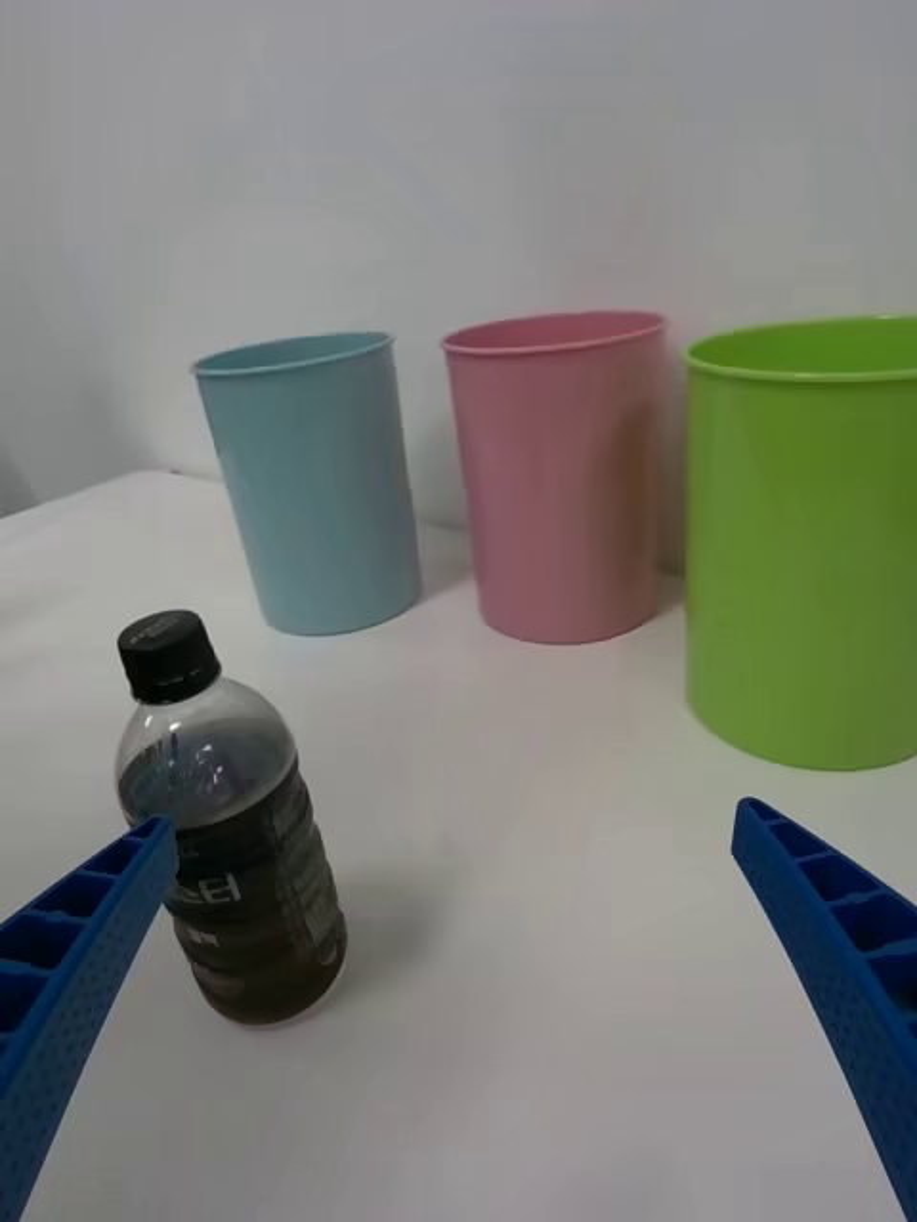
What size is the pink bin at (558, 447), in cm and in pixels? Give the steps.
Real size ~ 26.7 cm
Edges: (552, 315), (573, 643)
Size in the image = sqrt((573 - 552)**2 + (643 - 315)**2) = 329 px
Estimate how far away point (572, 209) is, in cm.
57.8
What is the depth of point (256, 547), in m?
0.607
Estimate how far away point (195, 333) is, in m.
0.936
